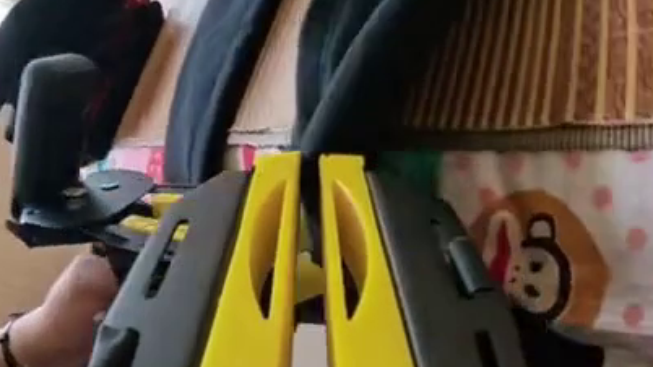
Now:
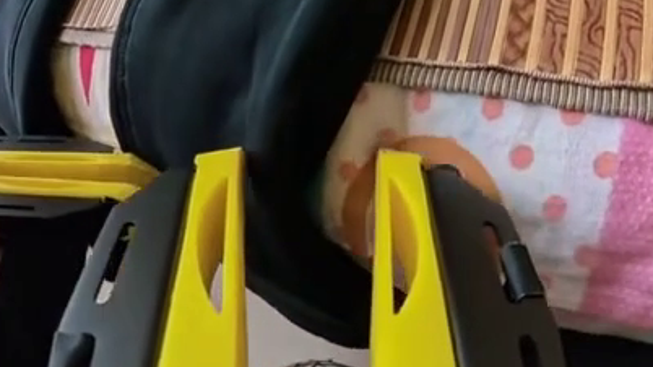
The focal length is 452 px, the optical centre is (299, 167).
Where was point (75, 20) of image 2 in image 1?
[238, 124]
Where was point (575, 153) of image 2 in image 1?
[646, 186]
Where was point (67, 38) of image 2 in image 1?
[232, 140]
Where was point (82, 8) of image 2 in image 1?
[243, 113]
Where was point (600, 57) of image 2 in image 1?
out of view
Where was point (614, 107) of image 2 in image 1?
out of view
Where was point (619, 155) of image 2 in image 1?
out of view
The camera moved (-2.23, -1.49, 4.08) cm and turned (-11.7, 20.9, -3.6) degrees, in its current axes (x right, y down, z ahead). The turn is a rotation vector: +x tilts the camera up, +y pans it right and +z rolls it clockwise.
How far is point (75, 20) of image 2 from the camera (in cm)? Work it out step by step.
In image 1: (238, 124)
Lens distortion: too large to triangulate
Estimated depth ≈ 28.8 cm
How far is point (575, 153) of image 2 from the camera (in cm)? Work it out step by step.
In image 1: (646, 186)
Lens distortion: too large to triangulate
Estimated depth ≈ 13.6 cm
